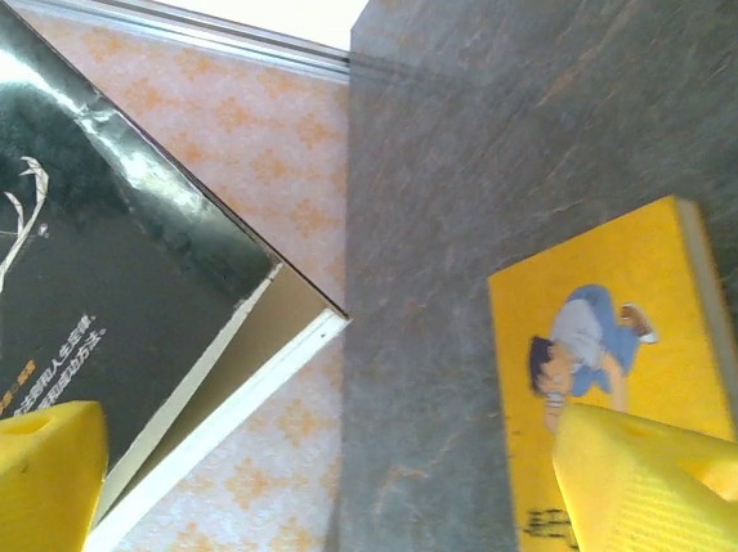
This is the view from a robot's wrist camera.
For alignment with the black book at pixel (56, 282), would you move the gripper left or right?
Left.
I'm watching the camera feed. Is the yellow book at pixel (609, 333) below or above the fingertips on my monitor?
Above.
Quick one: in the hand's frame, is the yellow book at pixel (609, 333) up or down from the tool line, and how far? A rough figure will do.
8 centimeters down.
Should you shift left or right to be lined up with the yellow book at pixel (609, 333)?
Right.
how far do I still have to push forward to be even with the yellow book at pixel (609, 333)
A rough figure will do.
About 14 centimeters.
